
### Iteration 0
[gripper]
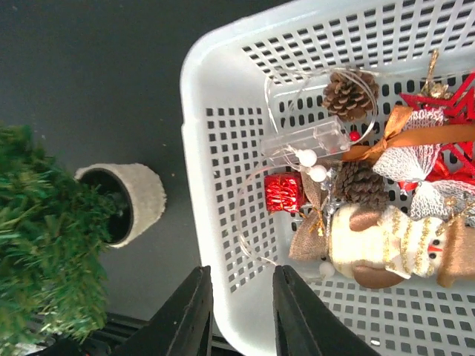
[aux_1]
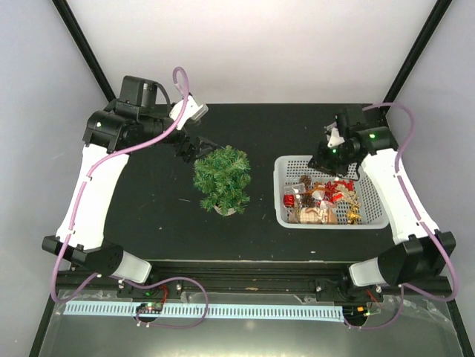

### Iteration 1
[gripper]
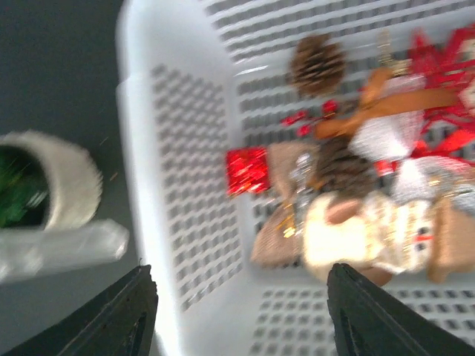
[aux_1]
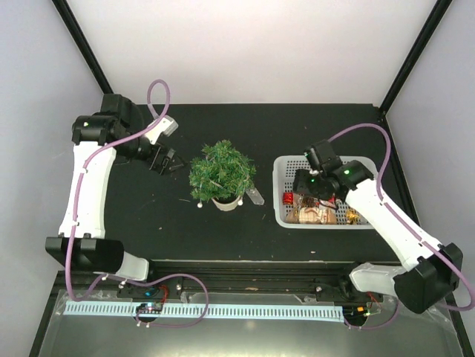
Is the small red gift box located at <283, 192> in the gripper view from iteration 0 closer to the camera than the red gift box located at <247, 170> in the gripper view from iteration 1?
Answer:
Nope
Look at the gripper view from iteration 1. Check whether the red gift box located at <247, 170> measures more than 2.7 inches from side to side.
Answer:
Nope
